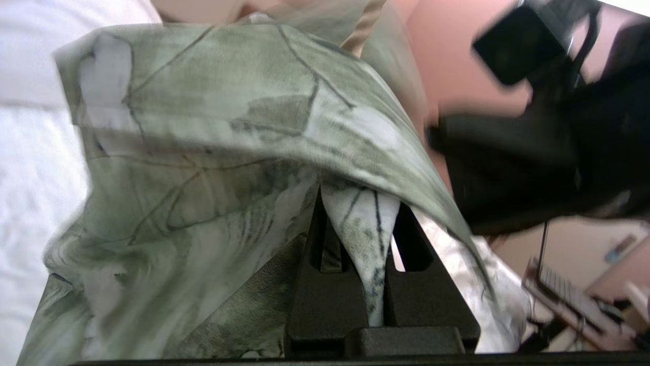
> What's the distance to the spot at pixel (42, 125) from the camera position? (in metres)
0.720 metres
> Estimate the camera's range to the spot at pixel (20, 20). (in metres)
0.690 metres
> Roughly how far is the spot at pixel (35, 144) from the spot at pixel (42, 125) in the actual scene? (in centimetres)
9.1 centimetres
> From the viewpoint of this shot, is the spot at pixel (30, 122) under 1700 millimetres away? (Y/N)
Y
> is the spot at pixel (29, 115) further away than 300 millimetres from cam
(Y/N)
Y
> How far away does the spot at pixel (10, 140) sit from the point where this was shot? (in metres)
0.635 metres
